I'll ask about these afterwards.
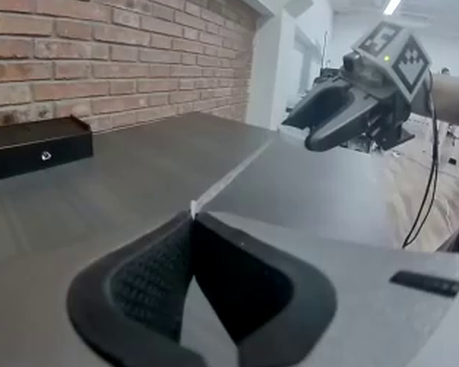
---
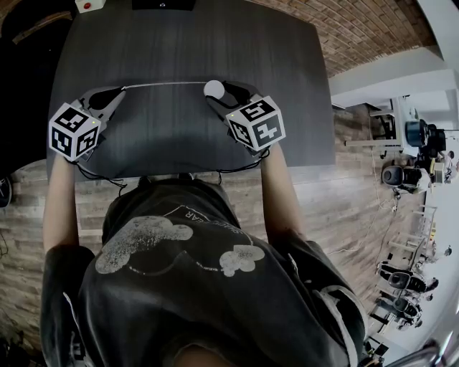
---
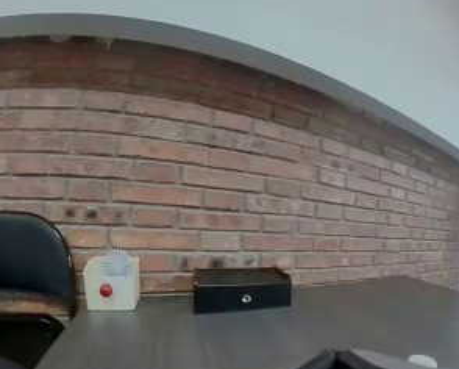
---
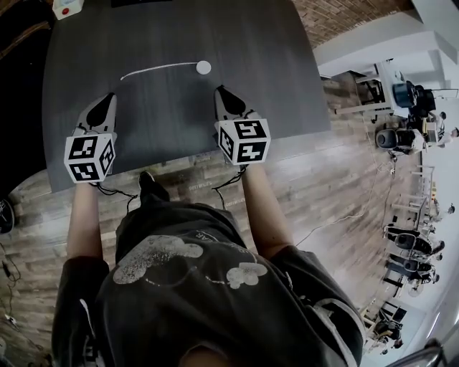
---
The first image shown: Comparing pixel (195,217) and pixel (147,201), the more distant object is pixel (147,201).
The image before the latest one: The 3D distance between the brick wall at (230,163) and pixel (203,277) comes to 13.0 inches.
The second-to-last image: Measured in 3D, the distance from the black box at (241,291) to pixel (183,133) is 18.0 inches.
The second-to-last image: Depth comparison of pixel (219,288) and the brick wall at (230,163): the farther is the brick wall at (230,163).
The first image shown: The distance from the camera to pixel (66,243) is 11.0 inches.
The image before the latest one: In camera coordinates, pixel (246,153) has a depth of 29.4 inches.
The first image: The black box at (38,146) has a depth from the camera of 14.6 inches.
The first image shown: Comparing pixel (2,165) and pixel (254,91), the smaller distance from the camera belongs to pixel (2,165).
